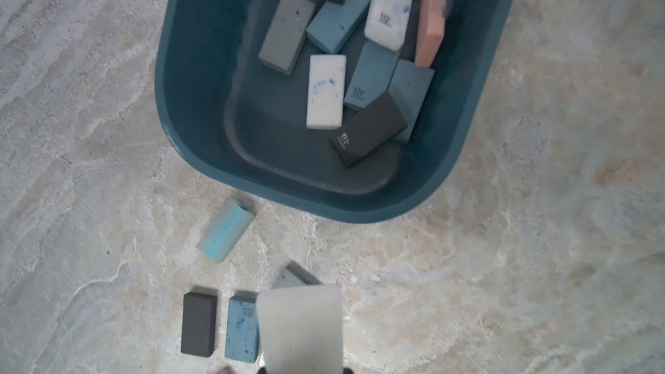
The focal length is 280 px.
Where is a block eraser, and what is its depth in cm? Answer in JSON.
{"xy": [199, 322], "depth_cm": 21.7}
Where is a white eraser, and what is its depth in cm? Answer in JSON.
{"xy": [327, 66], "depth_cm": 18.6}
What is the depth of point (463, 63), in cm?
14.3
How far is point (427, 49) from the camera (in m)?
0.17
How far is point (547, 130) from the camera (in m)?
0.18
